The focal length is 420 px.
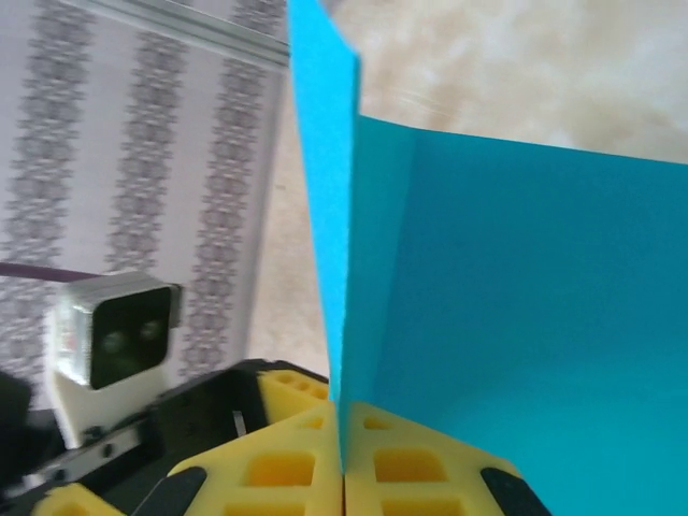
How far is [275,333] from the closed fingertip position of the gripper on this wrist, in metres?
0.50

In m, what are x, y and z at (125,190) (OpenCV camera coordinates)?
(-0.345, -0.113, 0.662)

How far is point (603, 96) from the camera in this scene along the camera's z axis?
186 mm

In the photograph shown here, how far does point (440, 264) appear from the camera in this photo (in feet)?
0.53

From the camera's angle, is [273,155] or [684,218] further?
[273,155]

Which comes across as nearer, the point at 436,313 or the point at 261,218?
the point at 436,313

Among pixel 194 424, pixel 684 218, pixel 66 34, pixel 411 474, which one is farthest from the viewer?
pixel 66 34

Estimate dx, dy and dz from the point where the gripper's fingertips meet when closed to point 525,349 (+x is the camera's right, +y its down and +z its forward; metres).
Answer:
(0.069, -0.002, 0.068)

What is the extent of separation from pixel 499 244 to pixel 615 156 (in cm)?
5.1

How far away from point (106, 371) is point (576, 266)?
182 millimetres

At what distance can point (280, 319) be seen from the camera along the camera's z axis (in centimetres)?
56.6

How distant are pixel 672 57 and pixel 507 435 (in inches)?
6.30

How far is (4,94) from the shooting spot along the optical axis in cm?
59.0

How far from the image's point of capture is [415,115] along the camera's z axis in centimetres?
32.6

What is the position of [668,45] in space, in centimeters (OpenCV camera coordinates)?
(12.7, -8.5, 16.4)

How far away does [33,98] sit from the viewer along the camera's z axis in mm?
604

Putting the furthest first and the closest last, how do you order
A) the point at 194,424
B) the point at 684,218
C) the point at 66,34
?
the point at 66,34 > the point at 194,424 > the point at 684,218

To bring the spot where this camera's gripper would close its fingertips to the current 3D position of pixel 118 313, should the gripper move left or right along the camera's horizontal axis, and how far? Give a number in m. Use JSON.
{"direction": "left", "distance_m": 0.086}

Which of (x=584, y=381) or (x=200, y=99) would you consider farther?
(x=200, y=99)

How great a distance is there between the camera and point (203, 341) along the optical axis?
28.40 inches

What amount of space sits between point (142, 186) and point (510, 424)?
0.66 m

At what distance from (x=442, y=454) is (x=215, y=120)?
2.395 feet

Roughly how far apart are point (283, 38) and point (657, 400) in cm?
71.7

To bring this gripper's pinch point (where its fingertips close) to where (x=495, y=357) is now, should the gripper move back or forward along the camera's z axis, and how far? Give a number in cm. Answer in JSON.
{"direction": "forward", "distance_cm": 6.9}

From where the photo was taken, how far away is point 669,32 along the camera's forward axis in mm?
165

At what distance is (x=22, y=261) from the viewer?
61.6 cm

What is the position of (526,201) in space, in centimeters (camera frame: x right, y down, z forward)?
(6.8, -2.3, 15.7)
